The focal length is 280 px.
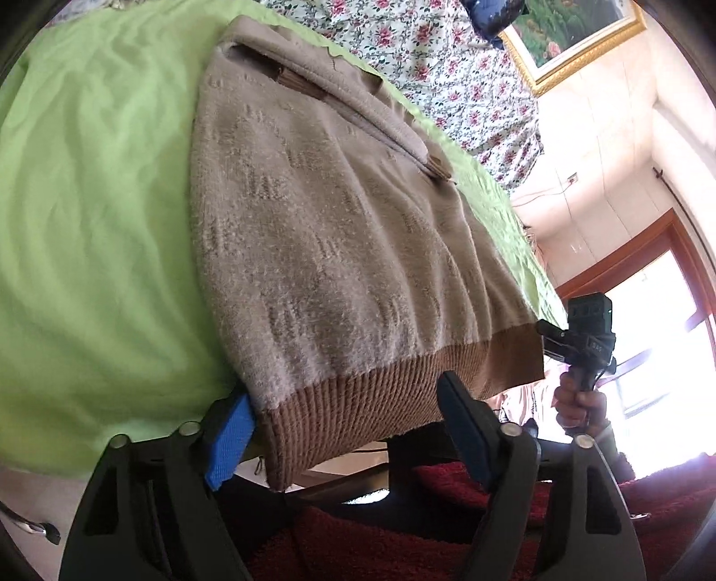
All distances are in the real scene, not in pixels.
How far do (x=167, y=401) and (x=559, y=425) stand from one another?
476 mm

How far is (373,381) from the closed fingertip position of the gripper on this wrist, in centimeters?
1.3

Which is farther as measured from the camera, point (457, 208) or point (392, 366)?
point (457, 208)

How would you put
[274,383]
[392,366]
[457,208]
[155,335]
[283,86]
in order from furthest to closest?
[457,208] → [283,86] → [392,366] → [274,383] → [155,335]

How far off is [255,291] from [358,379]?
0.208 feet

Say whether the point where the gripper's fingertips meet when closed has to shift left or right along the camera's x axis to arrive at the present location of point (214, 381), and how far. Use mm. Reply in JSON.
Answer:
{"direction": "left", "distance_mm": 52}

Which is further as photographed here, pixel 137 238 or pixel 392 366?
pixel 392 366

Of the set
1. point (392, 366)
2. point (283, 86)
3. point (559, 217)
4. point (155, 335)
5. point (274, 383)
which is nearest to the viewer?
point (155, 335)

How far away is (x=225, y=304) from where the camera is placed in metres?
0.094

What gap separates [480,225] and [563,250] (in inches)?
77.24

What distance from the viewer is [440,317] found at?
7.36 inches

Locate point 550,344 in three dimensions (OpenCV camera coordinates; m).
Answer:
(0.293, 0.066, 0.328)

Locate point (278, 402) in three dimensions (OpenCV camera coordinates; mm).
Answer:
(-28, 40, 99)

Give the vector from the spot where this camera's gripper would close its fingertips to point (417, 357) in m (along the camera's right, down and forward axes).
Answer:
(0.039, 0.000, 0.029)

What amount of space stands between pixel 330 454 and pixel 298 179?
0.147 metres

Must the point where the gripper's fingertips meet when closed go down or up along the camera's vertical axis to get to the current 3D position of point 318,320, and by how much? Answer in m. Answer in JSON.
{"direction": "up", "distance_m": 0.026}

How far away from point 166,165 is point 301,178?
0.254 feet

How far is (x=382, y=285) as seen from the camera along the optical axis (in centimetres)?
15.5

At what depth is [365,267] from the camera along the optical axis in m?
0.152

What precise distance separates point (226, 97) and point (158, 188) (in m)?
0.101

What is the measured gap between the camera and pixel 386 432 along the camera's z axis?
0.144 m

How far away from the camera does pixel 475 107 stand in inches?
25.78

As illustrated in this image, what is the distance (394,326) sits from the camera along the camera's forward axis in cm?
15.0

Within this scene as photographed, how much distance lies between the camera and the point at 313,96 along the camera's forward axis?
23.8 cm

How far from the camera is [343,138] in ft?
0.773

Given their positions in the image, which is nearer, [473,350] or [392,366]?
[392,366]

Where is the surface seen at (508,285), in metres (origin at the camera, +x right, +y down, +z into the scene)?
(0.220, -0.021, 0.344)
